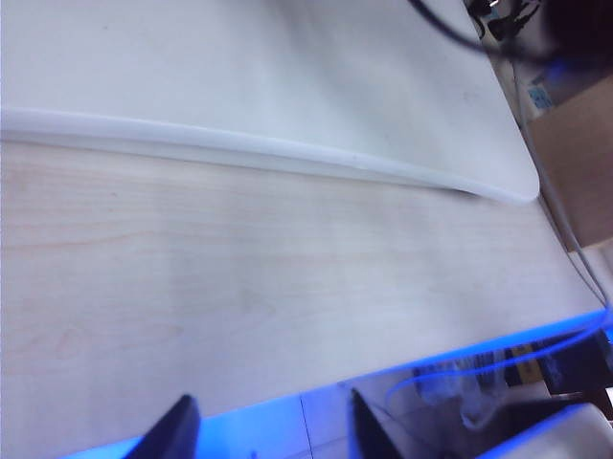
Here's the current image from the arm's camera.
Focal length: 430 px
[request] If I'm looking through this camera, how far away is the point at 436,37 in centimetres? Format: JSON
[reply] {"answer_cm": 49.0}
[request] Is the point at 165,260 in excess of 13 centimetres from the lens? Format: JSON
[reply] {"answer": true}
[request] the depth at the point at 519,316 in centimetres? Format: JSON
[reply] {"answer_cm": 48.4}
